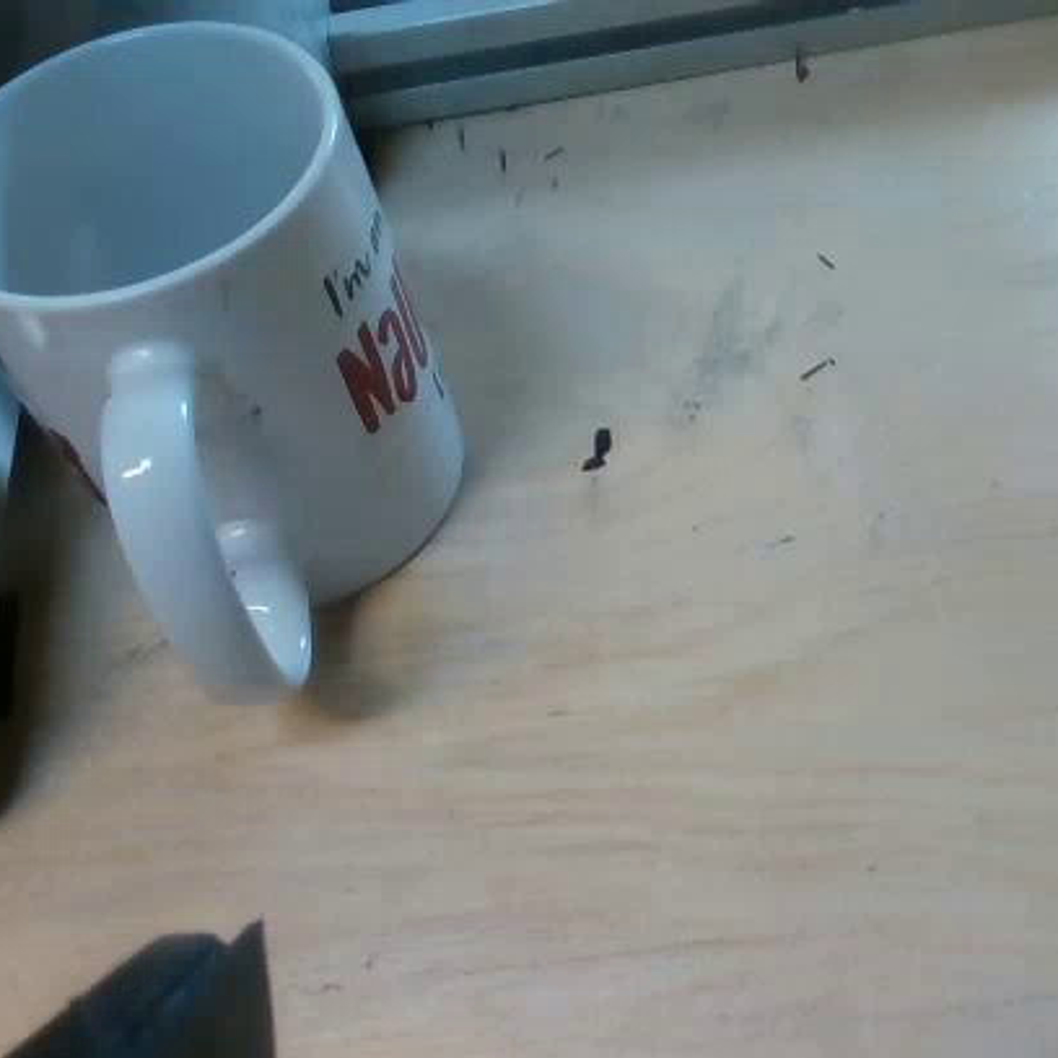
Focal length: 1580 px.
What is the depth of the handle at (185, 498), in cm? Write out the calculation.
Real span: about 6.9 cm
Endpoints: (127, 352), (266, 699)
Span in the image = sqrt((266 - 127)^2 + (699 - 352)^2) = 374 px
Depth = focal length * real span / span in the image = 1580 * 6.9 / 374 = 29.1 cm
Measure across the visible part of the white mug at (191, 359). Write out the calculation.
Real span: about 7.5 cm
Endpoints: (64, 441), (389, 233)
Span in the image = sqrt((389 - 64)^2 + (441 - 233)^2) = 386 px
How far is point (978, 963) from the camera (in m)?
0.289
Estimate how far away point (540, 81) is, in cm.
44.3
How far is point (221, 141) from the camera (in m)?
0.335
